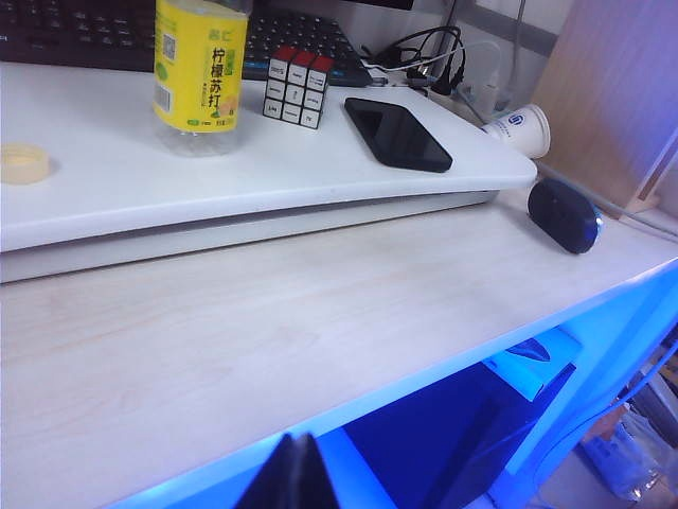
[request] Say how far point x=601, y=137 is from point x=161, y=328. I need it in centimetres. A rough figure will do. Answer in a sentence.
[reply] Point x=161, y=328 lies at a distance from point x=601, y=137 of about 61 cm.
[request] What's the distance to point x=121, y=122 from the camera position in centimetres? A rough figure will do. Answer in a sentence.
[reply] The distance from the camera to point x=121, y=122 comes out to 40 cm.
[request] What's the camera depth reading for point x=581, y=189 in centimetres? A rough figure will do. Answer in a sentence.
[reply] The camera depth at point x=581, y=189 is 67 cm.
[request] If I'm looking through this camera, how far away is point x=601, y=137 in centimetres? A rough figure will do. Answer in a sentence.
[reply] Along the camera's viewing axis, point x=601, y=137 is 65 cm out.
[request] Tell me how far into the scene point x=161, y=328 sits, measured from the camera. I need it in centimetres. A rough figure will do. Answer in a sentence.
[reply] The z-distance from the camera to point x=161, y=328 is 31 cm.
